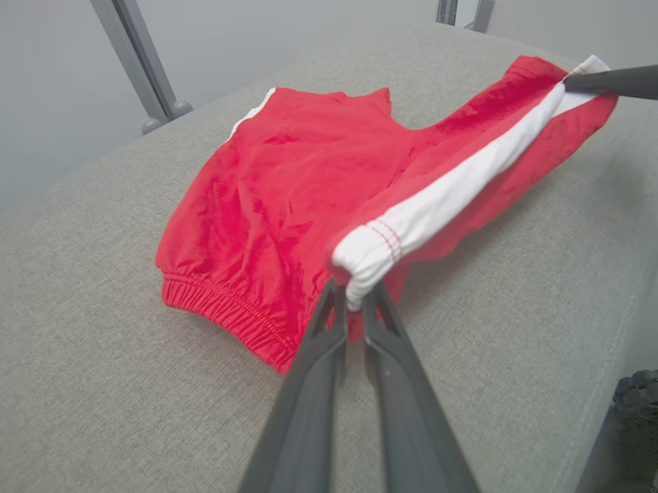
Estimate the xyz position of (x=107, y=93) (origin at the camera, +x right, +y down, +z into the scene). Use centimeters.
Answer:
(-36.1, -25.1, 57.9)

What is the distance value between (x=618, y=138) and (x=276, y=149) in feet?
1.209

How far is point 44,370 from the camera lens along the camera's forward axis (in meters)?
0.206

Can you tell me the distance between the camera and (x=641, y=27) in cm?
72.4

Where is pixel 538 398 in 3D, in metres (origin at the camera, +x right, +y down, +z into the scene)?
(0.124, 0.090, 0.181)

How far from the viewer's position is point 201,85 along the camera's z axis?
2.286 feet

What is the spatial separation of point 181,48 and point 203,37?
50 millimetres

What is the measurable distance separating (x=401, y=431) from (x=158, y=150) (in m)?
0.379

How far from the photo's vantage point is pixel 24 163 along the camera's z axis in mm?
536

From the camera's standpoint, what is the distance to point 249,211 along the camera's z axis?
9.37 inches

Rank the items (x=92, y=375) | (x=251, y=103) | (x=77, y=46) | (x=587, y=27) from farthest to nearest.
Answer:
(x=587, y=27) > (x=77, y=46) > (x=251, y=103) > (x=92, y=375)

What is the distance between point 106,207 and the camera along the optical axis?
301mm

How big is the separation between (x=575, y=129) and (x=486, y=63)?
31.2 cm

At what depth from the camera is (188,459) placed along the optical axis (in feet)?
0.564

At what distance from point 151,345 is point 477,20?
125.9 cm

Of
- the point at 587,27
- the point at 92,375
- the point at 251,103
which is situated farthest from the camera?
the point at 587,27

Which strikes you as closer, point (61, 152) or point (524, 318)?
point (524, 318)

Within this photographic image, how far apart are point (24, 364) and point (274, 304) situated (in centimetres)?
16.3

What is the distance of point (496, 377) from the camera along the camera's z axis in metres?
0.193

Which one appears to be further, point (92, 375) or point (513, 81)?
point (513, 81)

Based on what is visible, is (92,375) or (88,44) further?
(88,44)

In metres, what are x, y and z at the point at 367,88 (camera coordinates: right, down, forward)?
(0.048, -0.197, 0.420)

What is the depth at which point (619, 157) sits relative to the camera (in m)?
0.318
